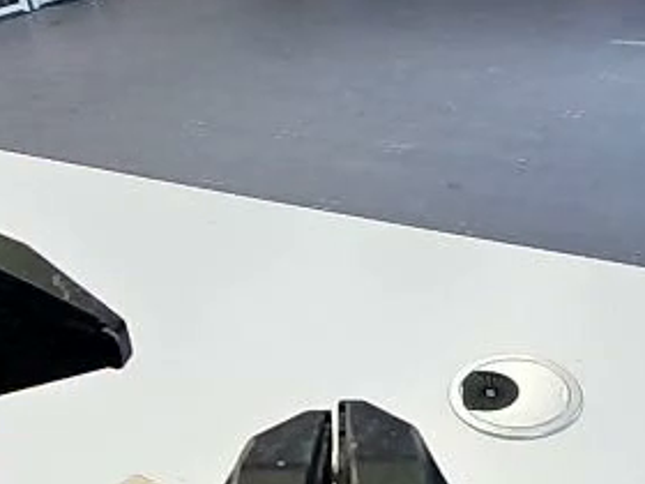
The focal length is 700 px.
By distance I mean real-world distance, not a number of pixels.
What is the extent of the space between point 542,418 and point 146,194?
0.33 metres

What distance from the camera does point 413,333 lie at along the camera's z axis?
32.8 cm

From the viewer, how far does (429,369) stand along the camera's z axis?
0.994ft

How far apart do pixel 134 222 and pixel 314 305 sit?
0.17 m

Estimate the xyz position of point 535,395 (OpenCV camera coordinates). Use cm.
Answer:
(8.7, 6.2, 28.0)

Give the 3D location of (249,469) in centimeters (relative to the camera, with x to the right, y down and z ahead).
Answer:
(-0.9, 2.8, 8.4)

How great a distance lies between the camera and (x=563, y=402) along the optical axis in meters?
0.28

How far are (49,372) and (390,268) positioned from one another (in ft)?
0.90

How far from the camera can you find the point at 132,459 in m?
0.28

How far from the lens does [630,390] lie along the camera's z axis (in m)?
0.28

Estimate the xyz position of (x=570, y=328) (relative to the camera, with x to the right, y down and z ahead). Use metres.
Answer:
(0.111, 0.039, 0.315)

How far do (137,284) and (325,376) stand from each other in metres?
0.14

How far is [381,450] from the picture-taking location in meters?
0.08

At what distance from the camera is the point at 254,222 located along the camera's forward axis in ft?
1.45

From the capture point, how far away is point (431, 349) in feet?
1.03

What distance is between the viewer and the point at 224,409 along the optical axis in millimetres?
297
